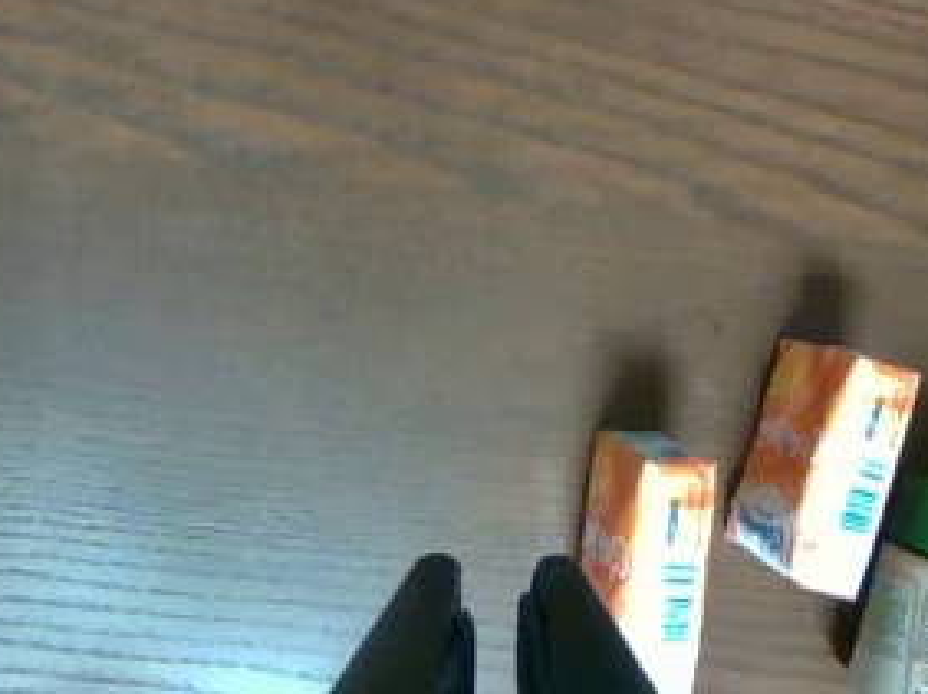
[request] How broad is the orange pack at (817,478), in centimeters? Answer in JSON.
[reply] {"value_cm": 4.8}
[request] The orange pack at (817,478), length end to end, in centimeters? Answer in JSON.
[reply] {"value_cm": 7.2}
